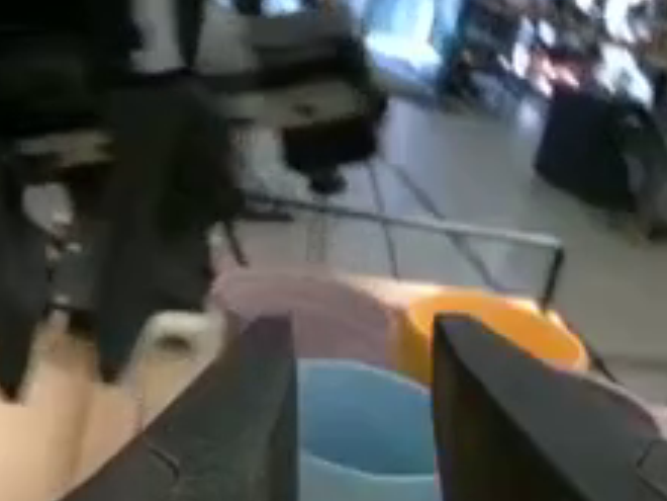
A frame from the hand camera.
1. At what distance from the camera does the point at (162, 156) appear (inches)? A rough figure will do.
About 11in
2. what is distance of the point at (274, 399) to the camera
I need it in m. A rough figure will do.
About 0.08m
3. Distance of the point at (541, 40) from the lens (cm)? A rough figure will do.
About 527cm
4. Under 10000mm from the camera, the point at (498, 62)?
Yes
